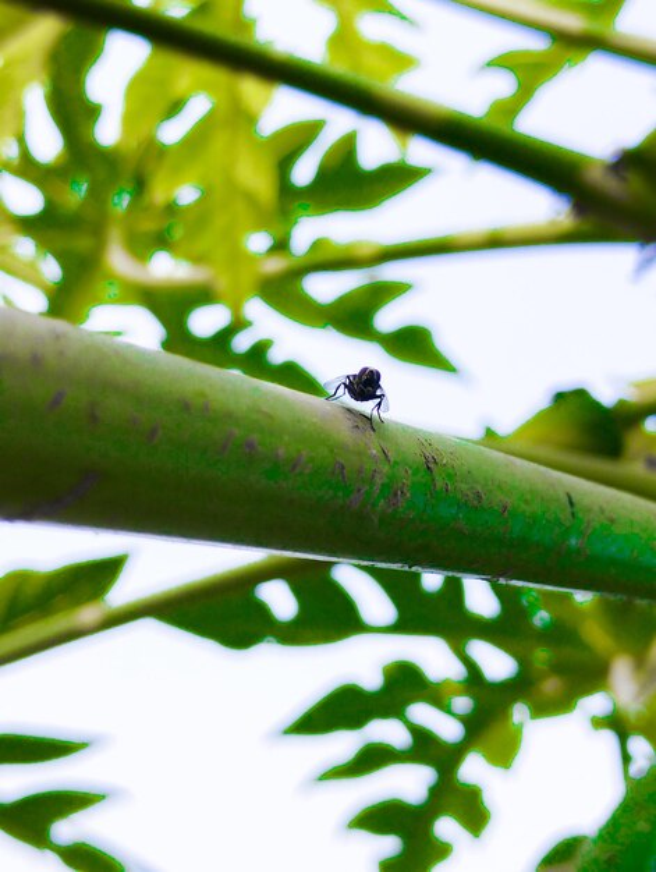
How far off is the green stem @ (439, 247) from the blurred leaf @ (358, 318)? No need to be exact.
Approximately 5 cm.
